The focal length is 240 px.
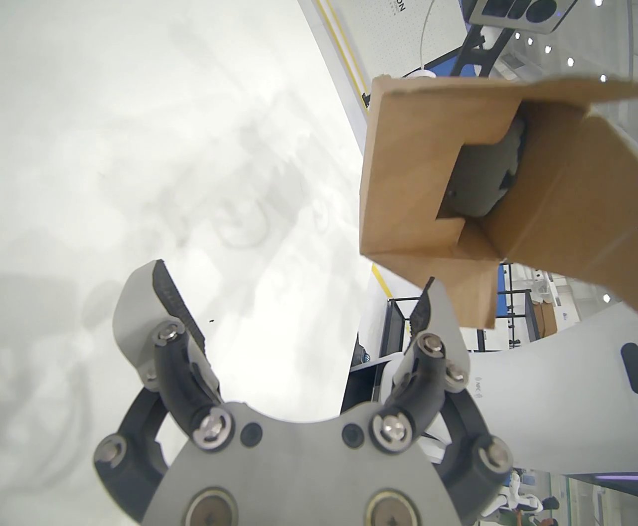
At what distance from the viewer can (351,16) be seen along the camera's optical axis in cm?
214.1

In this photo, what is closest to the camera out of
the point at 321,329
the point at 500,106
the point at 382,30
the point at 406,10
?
the point at 500,106

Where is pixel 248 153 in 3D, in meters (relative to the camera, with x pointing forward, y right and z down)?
(0.302, -0.072, -0.145)

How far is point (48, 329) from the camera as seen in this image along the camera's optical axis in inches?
5.35

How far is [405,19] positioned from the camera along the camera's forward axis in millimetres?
2013

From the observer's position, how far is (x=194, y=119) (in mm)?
243

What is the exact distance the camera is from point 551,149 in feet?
0.303

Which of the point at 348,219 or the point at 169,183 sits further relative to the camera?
the point at 348,219

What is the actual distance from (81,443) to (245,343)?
14.9 cm

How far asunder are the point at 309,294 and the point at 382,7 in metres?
3.015

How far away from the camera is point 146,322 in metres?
0.077

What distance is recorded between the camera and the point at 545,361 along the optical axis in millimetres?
372

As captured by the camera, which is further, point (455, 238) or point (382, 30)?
point (382, 30)

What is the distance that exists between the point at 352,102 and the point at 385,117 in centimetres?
277.6

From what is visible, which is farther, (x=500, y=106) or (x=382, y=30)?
(x=382, y=30)

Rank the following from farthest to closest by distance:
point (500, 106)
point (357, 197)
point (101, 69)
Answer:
point (357, 197), point (101, 69), point (500, 106)

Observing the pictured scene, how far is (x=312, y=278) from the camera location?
0.390 m

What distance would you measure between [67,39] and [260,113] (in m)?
0.217

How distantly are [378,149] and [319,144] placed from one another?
0.406 metres

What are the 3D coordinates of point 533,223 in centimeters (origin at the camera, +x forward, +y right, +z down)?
(10.9, 11.0, -2.1)

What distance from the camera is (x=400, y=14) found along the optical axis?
1.997 m

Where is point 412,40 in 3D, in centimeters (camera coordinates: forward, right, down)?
(211.3, 102.6, -215.3)

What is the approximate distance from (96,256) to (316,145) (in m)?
0.402
